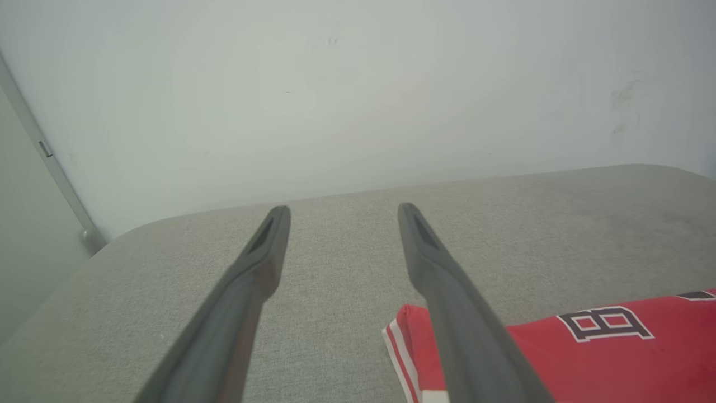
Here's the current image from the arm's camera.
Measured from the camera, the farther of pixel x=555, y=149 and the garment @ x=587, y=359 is pixel x=555, y=149.
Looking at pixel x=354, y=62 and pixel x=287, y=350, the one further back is pixel x=354, y=62.
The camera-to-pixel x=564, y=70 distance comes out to 636 millimeters.
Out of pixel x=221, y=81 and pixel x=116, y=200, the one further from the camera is pixel x=116, y=200.
